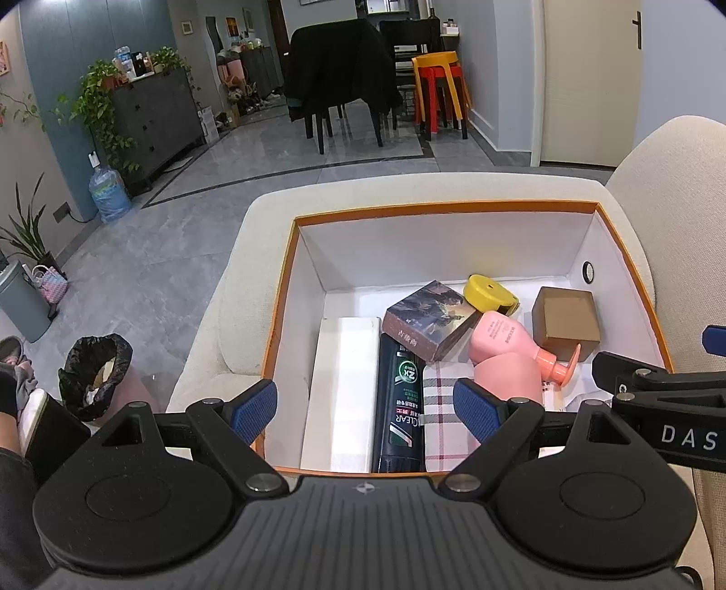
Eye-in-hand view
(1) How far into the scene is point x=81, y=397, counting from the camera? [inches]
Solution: 24.0 inches
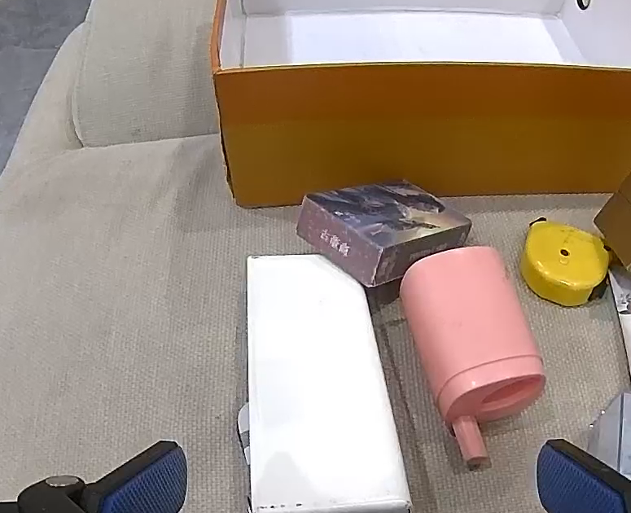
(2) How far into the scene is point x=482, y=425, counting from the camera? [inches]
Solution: 11.1 inches
